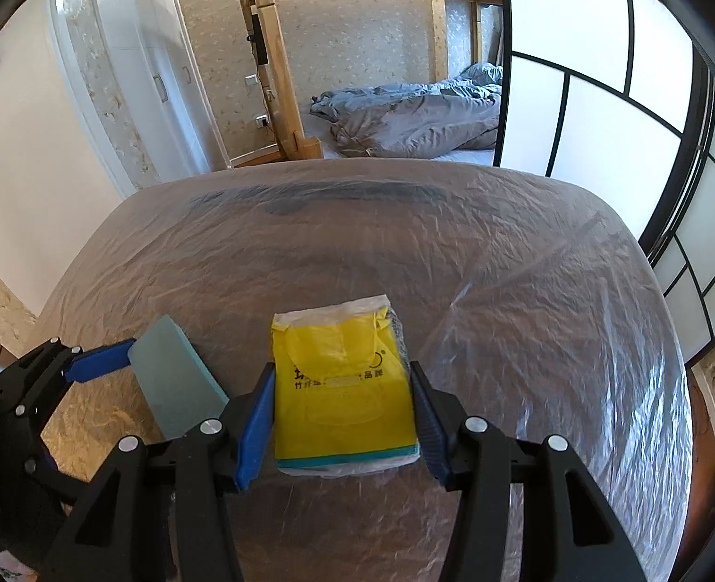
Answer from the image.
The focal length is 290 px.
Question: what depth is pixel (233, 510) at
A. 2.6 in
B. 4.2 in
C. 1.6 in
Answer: B

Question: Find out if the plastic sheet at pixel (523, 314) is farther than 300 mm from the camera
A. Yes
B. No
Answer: B

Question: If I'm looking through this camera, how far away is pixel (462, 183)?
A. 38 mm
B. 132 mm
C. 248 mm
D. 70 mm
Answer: C

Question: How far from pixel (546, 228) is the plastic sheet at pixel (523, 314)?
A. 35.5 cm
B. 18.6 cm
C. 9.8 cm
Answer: C

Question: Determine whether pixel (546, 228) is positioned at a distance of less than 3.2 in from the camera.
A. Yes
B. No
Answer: B

